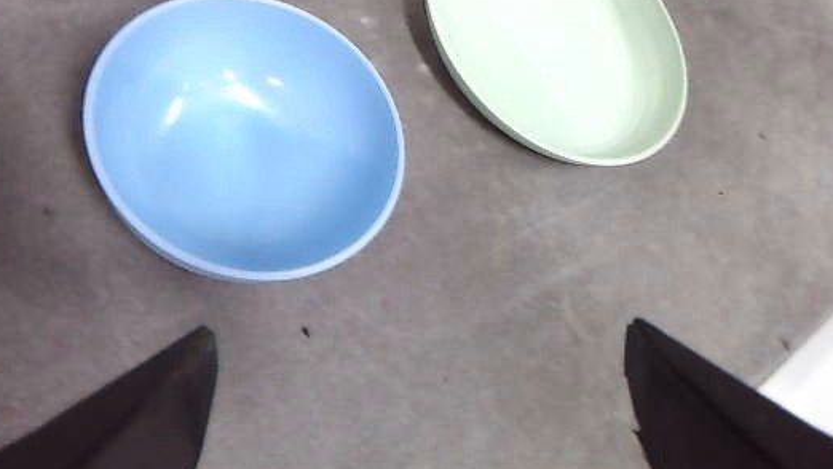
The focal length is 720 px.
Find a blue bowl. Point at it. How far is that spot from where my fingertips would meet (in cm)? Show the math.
Where the fingertips would meet: pixel (429, 344), depth ≈ 12.3 cm
Blue bowl: pixel (246, 144), depth ≈ 35.0 cm
Forward = object depth - fingertip depth = 35.0 - 12.3 = 22.7 cm
Right of the fingertips ≈ -8.7 cm
Down from the fingertips ≈ -4.2 cm
Distance = √(forward² + right² + down²) = √(22.7² + (-8.7)² + (-4.2)²) = 24.7 cm
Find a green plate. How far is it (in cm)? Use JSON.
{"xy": [556, 34], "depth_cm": 49.0}
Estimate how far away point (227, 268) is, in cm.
27.3
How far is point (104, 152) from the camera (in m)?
0.286
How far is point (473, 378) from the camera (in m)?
0.365
